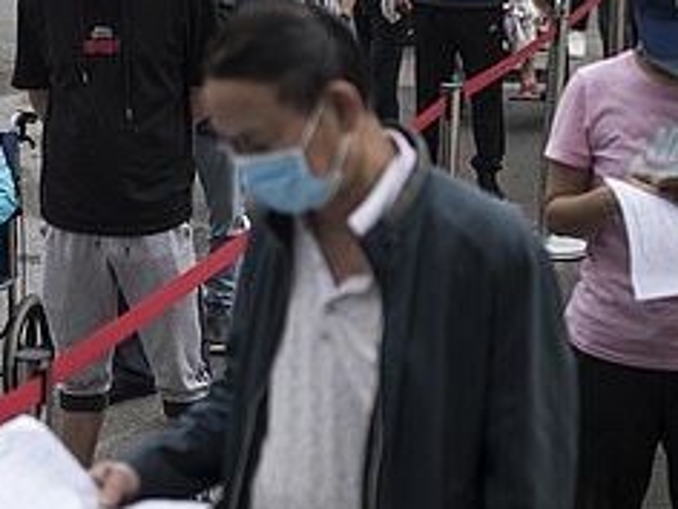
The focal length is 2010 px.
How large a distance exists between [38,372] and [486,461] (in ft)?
5.57

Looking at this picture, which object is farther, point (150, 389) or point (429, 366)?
point (150, 389)

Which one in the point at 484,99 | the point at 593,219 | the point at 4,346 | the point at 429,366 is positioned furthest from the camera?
the point at 484,99

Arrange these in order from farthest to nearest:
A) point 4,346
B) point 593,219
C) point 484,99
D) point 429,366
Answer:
point 484,99, point 4,346, point 593,219, point 429,366

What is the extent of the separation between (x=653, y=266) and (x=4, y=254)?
319 centimetres

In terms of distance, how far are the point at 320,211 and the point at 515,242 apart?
300mm

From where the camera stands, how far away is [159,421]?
23.9ft

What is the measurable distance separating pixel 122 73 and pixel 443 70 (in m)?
4.47

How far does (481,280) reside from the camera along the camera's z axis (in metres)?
3.02

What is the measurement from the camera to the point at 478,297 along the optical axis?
9.91ft

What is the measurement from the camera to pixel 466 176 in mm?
10628

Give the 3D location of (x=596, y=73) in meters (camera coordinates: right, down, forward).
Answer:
(0.59, -0.42, 4.69)

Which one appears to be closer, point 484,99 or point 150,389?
point 150,389

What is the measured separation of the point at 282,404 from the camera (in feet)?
10.4

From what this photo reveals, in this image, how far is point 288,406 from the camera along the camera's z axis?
315cm

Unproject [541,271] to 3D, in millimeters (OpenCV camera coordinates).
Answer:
(302, 25, 3066)

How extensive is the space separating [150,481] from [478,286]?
691 millimetres

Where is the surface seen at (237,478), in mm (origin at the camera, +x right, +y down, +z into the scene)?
(-164, 360, 3250)

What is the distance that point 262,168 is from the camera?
9.79ft

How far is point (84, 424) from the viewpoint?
6.03m

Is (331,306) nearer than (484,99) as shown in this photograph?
Yes

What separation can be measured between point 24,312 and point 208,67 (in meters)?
3.66

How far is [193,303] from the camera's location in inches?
241
